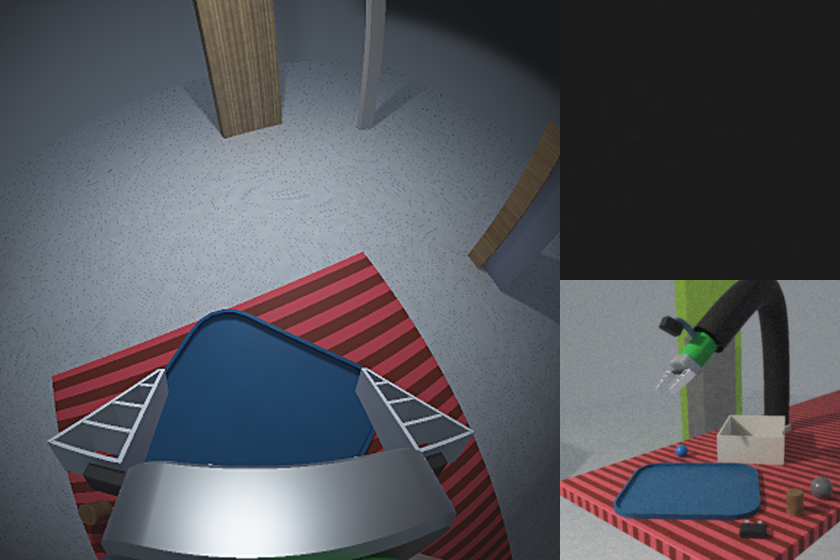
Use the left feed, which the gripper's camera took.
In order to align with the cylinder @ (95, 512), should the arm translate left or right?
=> Left.
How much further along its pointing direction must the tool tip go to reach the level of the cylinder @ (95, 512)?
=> 0.6 inches.
